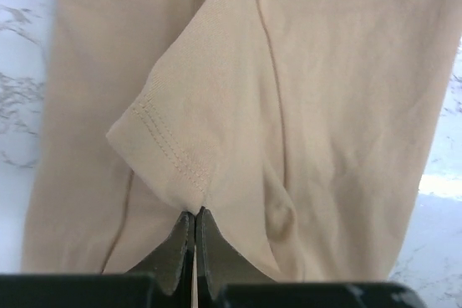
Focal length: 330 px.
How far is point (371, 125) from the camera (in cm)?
21.0
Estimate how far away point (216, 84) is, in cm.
17.2
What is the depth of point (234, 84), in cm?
18.0
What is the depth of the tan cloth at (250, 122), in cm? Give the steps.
True size: about 24.2 cm
Edges: (44, 115), (434, 130)
Apparent size = sqrt((434 - 44)^2 + (130 - 115)^2) = 390 px
Depth = focal length * true size / apparent size = 330 * 24.2 / 390 = 20.5 cm
